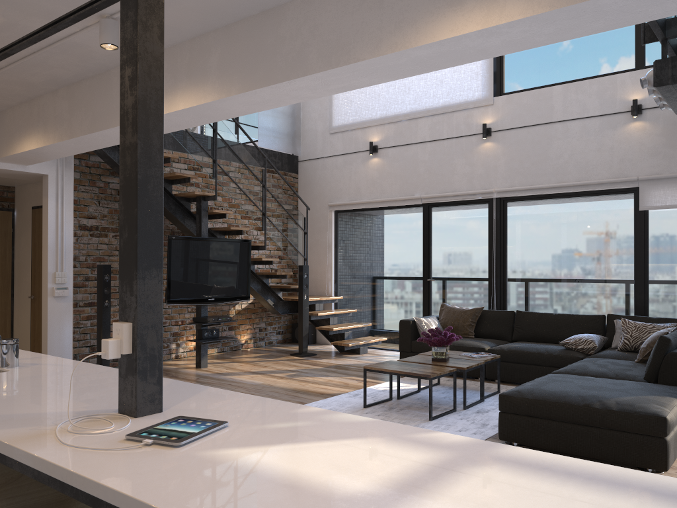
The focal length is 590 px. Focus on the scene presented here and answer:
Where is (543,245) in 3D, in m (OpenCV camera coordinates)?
(2.44, -0.21, 7.00)

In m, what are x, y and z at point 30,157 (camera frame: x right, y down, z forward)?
(-2.94, -1.01, 5.61)

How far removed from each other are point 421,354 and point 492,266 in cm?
227

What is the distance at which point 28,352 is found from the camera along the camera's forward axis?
323cm

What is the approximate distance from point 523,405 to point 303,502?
9.60ft

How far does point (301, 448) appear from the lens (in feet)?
5.00

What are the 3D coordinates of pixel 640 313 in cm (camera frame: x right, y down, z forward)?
(326, 55, 631)

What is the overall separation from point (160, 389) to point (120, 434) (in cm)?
26

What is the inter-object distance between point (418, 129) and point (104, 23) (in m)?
5.18

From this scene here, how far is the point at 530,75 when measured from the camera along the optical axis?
709cm

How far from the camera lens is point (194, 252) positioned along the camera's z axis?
258 inches

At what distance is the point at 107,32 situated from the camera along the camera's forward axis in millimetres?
3440

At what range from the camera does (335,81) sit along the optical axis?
330 cm

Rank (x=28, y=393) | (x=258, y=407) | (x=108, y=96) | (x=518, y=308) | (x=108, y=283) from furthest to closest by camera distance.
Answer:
(x=518, y=308) → (x=108, y=283) → (x=108, y=96) → (x=28, y=393) → (x=258, y=407)

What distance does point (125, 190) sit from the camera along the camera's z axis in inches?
73.4

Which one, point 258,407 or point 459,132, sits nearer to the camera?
point 258,407

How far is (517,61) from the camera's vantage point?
719 cm

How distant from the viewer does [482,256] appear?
7.47 metres

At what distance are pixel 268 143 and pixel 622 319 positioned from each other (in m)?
5.39

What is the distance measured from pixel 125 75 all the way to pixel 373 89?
6.94 meters

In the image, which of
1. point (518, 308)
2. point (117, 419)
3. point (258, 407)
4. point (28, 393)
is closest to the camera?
point (117, 419)

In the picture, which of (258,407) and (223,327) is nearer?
(258,407)

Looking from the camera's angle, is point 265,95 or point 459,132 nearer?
point 265,95
